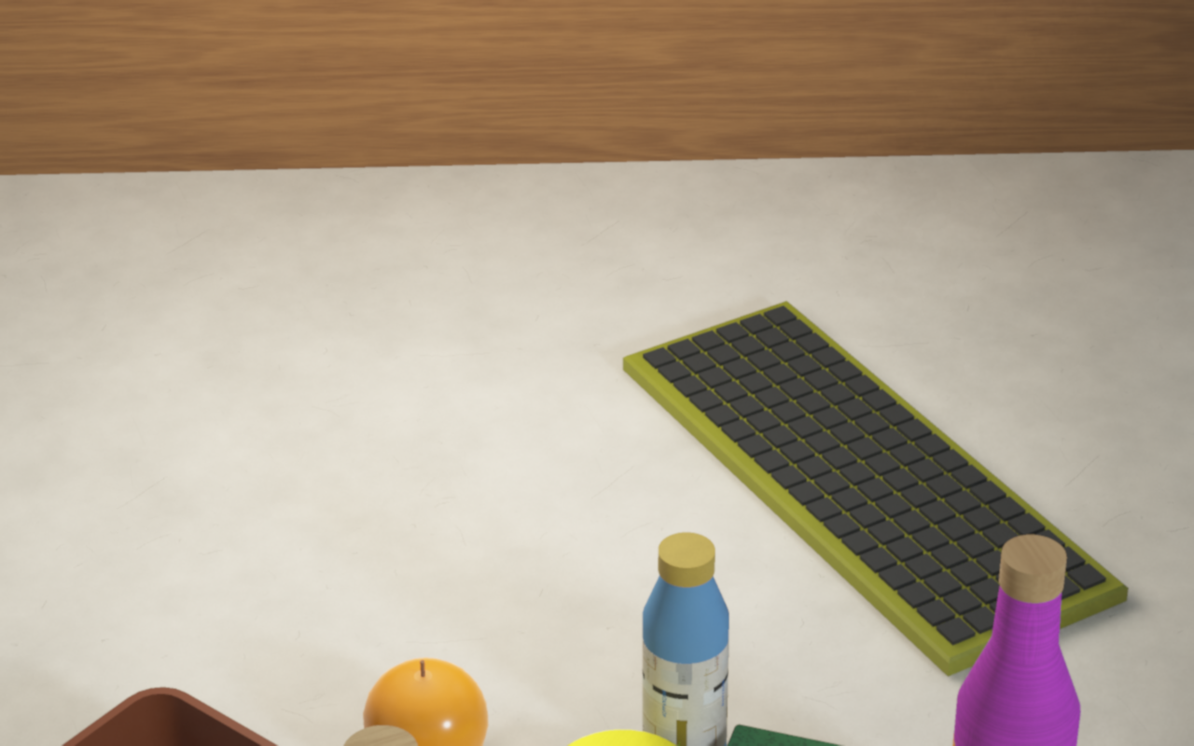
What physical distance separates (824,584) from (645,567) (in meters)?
0.107

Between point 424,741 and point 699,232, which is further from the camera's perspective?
point 699,232

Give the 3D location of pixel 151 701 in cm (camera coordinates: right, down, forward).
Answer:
(-24.0, 17.7, 149.4)

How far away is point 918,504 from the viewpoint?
1679 millimetres

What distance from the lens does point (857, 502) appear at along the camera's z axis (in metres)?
1.681

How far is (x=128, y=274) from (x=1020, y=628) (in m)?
0.841

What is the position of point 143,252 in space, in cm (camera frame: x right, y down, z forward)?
(-32.0, -8.5, 195.4)

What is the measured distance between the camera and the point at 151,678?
1579 mm

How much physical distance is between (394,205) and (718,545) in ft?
1.494

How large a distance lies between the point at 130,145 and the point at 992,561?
754 millimetres

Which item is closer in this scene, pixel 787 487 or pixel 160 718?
pixel 160 718

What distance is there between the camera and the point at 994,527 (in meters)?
1.659

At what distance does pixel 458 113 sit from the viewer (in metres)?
2.023

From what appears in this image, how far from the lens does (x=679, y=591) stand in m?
1.438

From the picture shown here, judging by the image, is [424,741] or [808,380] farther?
[808,380]

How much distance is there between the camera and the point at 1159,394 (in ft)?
5.904

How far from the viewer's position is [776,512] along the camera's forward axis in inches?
66.70
